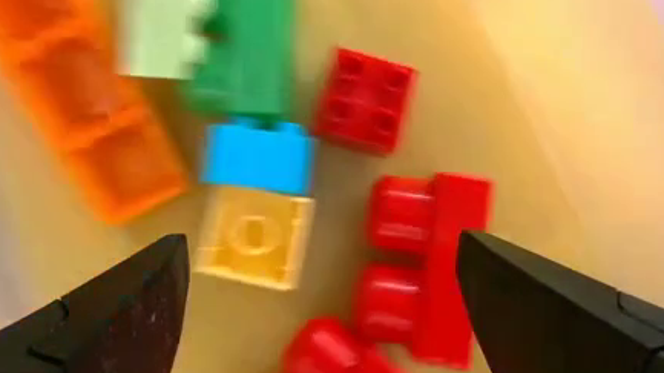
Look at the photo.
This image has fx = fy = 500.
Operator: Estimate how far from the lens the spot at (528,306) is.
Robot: Approximately 0.09 m.
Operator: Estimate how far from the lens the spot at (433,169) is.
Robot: Approximately 0.20 m.
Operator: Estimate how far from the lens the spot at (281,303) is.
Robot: Approximately 0.19 m.
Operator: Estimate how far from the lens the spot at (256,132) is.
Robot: Approximately 0.16 m.
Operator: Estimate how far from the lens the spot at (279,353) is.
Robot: Approximately 0.19 m.
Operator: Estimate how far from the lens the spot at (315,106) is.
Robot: Approximately 0.20 m.
